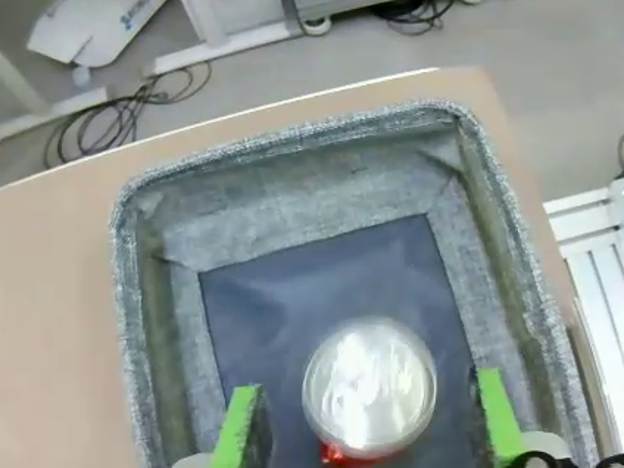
Range to the surface at 493,33?
A) 144.0 centimeters B) 347.2 centimeters C) 223.6 centimeters D) 92.7 centimeters
A
What's the camera depth reading for the surface at 327,193?
A) 13.3 centimeters B) 21.8 centimeters C) 58.4 centimeters D) 35.7 centimeters
D
How far into the scene is the surface at 43,334, counting from the camera?
A) 77.2 centimeters B) 36.7 centimeters
B
From this vantage point, how far off is the surface at 346,33?
A) 66.3 centimeters B) 149.5 centimeters C) 99.6 centimeters D) 224.3 centimeters
B
Is the surface at 583,61 more than 300 centimeters from where the picture was taken?
A) Yes B) No
B
distance the surface at 327,193 and the surface at 583,61
A) 281.2 centimeters B) 137.5 centimeters
B
